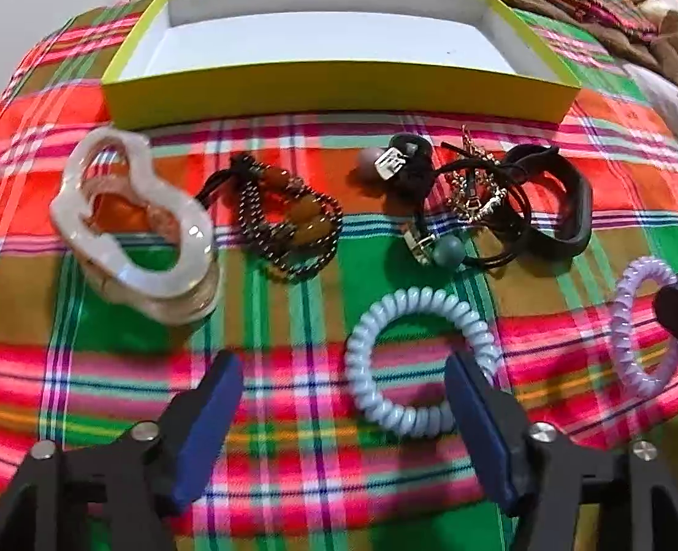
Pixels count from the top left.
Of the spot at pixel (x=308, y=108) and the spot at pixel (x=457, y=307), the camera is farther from the spot at pixel (x=308, y=108).
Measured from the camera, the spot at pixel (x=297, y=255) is 144 mm away.
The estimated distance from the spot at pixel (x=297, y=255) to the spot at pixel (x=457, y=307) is 63 mm.
